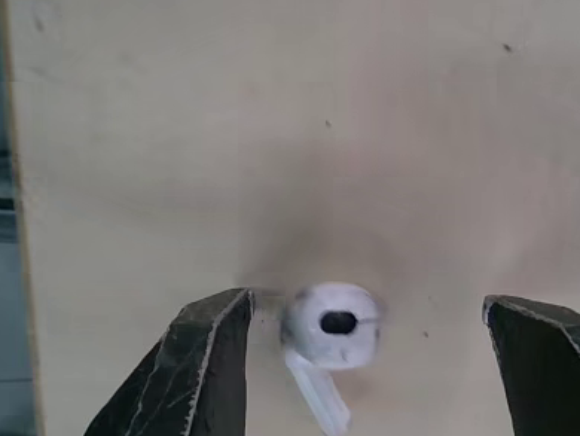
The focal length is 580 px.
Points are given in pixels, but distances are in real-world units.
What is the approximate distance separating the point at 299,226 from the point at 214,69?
0.03 meters

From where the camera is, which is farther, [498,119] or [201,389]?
[498,119]

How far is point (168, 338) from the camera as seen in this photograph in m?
0.09

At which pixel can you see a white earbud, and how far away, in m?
(329, 329), 0.100 m

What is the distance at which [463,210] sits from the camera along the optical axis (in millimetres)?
98

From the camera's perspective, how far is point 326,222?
0.10 m

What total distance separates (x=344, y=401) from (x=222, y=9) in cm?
7.1

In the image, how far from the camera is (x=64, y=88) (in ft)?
0.31

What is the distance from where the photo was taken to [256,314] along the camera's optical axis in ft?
0.34

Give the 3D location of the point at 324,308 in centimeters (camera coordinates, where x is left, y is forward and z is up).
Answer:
(-0.6, 10.1, -1.6)

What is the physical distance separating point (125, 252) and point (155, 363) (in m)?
0.03

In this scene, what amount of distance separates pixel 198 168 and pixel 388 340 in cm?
4.5

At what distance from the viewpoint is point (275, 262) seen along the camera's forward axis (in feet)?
0.33

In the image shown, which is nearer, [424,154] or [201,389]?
[201,389]

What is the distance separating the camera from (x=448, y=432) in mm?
108

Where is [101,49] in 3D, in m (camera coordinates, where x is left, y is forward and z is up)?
(0.029, 0.093, 0.026)

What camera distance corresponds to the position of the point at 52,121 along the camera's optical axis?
0.317ft
